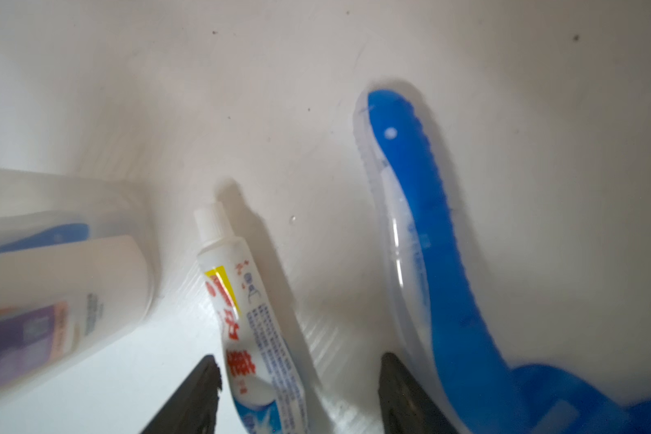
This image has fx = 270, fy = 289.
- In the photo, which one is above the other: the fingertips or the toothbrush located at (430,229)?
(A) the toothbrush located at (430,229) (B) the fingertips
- A
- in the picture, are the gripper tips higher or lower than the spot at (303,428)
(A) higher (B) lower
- A
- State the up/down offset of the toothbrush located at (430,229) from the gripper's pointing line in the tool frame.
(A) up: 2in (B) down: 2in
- A
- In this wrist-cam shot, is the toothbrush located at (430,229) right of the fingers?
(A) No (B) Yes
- B
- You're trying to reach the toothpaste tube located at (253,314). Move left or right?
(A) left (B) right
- A
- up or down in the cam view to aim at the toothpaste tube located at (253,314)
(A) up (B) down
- A
